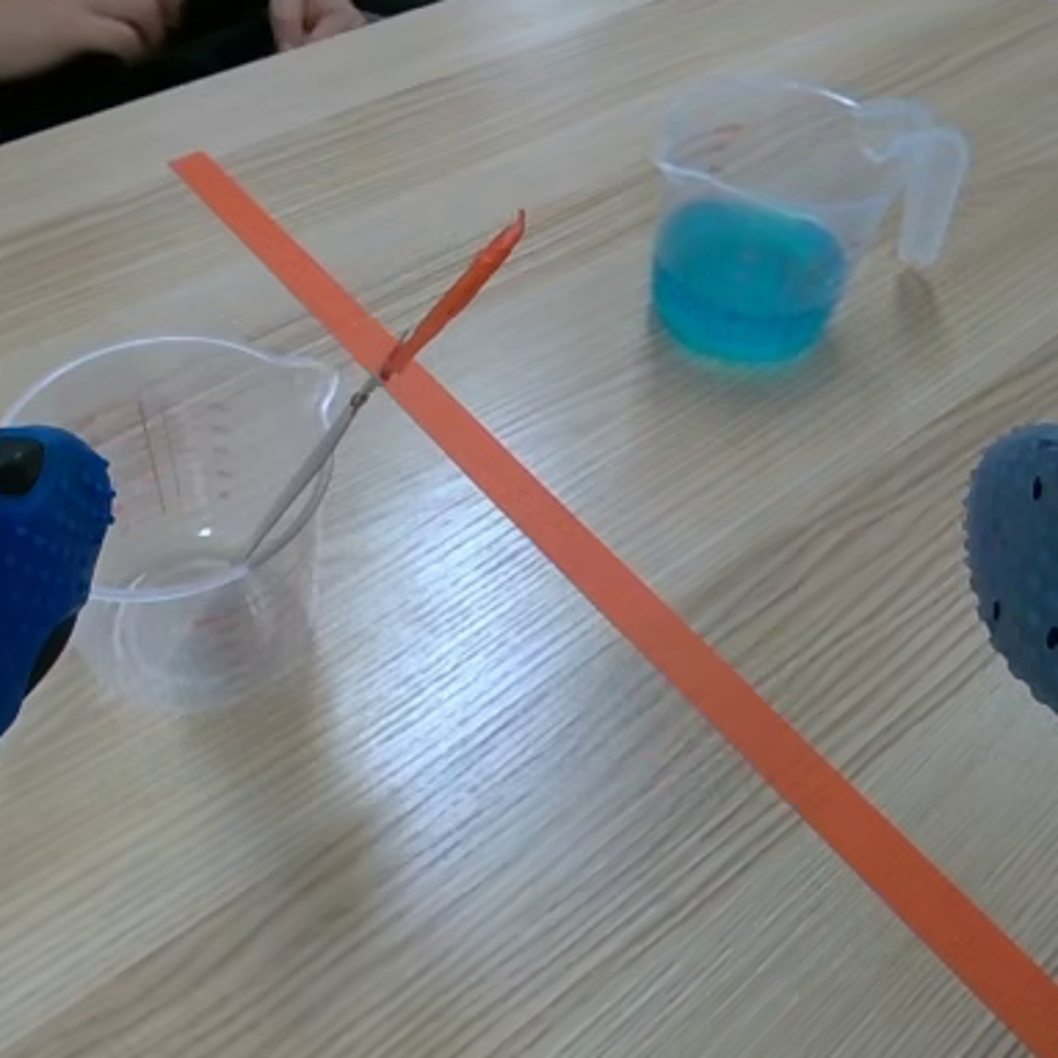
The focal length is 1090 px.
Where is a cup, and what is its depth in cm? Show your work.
Location: (785, 172)
Endpoints: (781, 362), (824, 89)
Apparent size = √((824 - 781)² + (362 - 89)²) = 276 px
True size ≈ 11.0 cm
Distance from the camera = focal length × true size / apparent size = 1090 × 11.0 / 276 = 43.4 cm
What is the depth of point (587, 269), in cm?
48.9
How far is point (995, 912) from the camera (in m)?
0.303
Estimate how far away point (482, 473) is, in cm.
40.6
